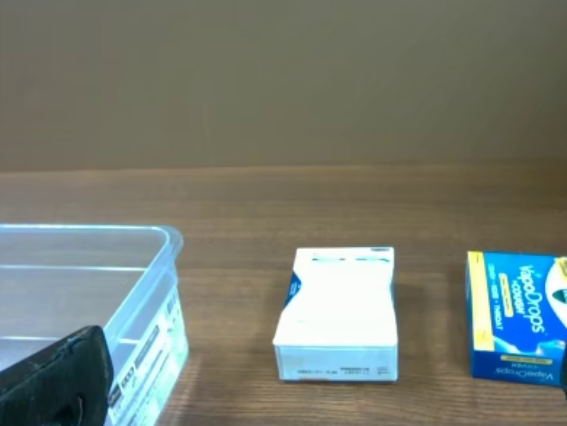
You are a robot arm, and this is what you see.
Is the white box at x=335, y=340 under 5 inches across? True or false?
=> True.
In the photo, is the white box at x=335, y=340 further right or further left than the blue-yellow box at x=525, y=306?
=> Left.
